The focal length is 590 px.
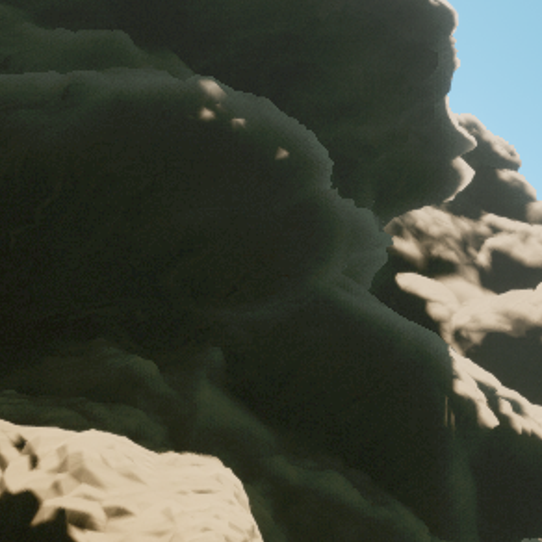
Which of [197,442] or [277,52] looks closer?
[197,442]

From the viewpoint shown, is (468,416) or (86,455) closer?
(86,455)

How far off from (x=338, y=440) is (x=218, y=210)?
1467cm

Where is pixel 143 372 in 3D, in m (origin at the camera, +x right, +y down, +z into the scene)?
(-5.14, 4.30, 26.32)

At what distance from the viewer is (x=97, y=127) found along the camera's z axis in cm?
2828

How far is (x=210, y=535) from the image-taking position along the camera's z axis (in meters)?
17.5

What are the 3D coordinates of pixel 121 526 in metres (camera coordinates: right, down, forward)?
(-3.86, 6.88, 16.74)

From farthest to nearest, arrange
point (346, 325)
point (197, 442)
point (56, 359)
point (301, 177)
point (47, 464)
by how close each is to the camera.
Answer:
point (346, 325)
point (301, 177)
point (56, 359)
point (197, 442)
point (47, 464)

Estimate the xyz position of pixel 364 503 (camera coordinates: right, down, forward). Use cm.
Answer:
(485, 1166, 2921)

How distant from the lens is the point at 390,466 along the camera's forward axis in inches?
1330

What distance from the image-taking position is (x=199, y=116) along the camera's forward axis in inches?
1167

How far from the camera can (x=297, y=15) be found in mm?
45694

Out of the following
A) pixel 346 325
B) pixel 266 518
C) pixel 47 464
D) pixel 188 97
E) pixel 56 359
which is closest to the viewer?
pixel 47 464

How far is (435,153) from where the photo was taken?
207 ft

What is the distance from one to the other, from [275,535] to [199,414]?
5.87 metres

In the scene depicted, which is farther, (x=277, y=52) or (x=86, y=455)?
(x=277, y=52)

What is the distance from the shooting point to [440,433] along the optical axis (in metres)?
34.0

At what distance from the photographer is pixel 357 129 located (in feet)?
179

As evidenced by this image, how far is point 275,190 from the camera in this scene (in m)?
31.9

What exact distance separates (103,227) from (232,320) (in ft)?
30.1

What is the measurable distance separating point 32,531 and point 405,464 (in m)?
23.1

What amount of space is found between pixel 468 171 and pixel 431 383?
39033 millimetres

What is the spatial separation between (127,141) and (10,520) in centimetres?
1750
